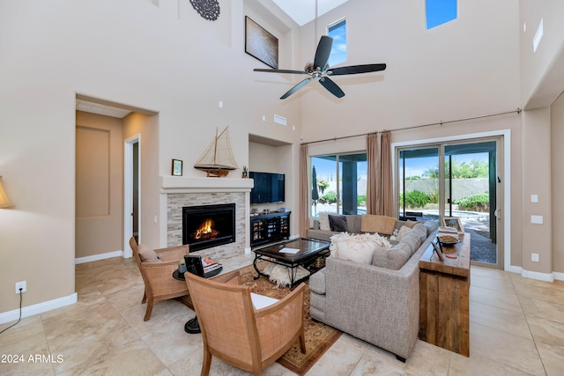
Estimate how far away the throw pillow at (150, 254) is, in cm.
284.2
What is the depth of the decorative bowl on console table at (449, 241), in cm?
279.2
